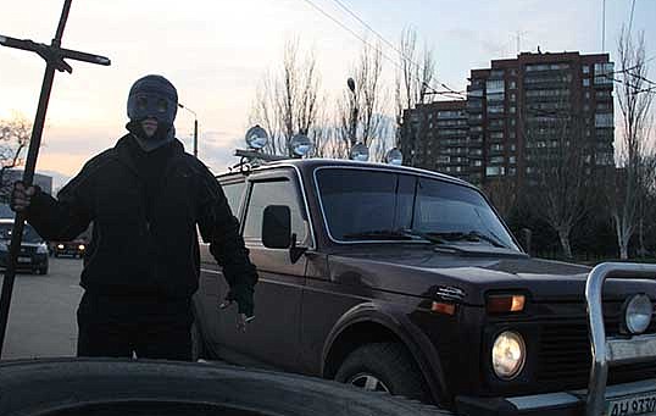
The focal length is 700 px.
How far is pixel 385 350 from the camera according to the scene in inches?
138

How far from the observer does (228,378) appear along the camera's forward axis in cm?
226

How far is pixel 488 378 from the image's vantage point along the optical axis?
3.12m

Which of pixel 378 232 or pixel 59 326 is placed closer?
pixel 378 232

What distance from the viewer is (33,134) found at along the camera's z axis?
146 inches

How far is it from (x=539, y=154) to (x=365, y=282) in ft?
127

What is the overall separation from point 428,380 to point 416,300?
378mm

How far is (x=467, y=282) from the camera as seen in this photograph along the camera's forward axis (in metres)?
3.15

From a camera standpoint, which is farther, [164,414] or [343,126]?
[343,126]

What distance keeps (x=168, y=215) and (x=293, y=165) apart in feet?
5.32

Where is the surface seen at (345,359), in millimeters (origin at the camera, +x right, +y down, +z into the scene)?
(97, 822, 3799)

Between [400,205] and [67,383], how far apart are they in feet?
9.40

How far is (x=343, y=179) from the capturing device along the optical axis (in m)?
4.61

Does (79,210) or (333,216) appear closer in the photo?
(79,210)

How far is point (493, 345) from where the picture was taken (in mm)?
3128

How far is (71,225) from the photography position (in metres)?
3.45

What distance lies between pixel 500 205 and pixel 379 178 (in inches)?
1638

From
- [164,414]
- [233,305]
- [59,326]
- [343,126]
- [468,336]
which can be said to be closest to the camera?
[164,414]

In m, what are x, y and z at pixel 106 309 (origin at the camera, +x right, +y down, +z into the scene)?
(-1.02, 0.47, 3.24)

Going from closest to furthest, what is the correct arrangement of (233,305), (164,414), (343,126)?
(164,414), (233,305), (343,126)

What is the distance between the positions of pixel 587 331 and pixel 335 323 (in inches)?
51.5

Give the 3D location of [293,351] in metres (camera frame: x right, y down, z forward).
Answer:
(-0.21, 0.88, 4.27)

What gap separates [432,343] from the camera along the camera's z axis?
3.26 m
